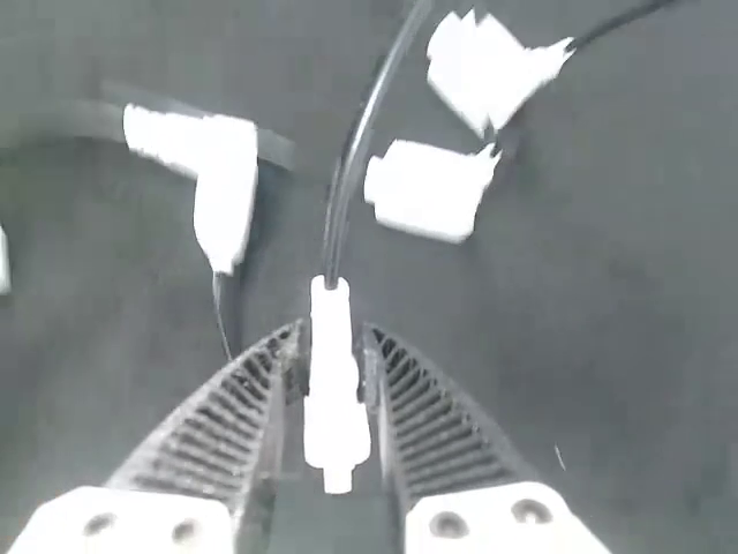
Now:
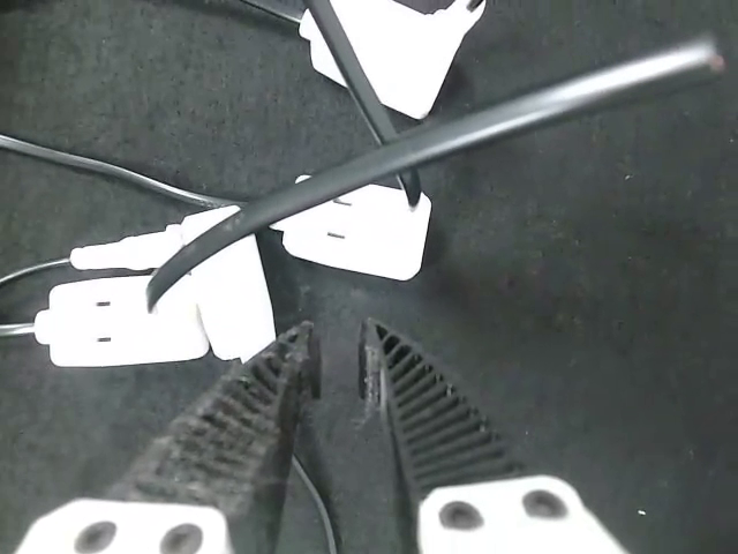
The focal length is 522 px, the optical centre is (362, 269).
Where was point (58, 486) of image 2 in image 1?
[151, 295]
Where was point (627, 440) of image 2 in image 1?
[560, 379]
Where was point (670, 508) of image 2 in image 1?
[578, 435]
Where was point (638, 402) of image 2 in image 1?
[573, 355]
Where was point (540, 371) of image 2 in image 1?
[514, 314]
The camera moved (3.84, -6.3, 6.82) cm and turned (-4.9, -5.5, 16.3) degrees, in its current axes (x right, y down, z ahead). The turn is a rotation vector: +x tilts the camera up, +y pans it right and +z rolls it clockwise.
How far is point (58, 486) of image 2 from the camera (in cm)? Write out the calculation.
Same point in image 1: (151, 295)
Lens distortion: small
Without the rotation = (151, 295) rotated by (4.9, 5.5, -16.3) degrees = (216, 300)
Parallax in y = 300 − 486 = -186 px
Pixels from centre = 300 − 269 = 31 px
Depth = (focal length × move down − pixels from centre × move ahead) ÷ parallax = (522 × (-6.3) − 31 × 6.82) ÷ (-186) = (-3288.6 − 211.42) ÷ (-186) = -3500.02 ÷ (-186) = 18.8 cm
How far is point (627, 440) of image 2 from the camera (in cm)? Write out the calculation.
Same point in image 1: (560, 379)
Lens distortion: small
Without the rotation = (560, 379) rotated by (4.9, 5.5, -16.3) degrees = (635, 269)
Parallax in y = 269 − 440 = -171 px
Pixels from centre = 269 − 269 = 0 px
Depth = (focal length × move down − pixels from centre × move ahead) ÷ parallax = (522 × (-6.3) − 0 × 6.82) ÷ (-171) = (-3288.6 − 0) ÷ (-171) = -3288.6 ÷ (-171) = 19.2 cm
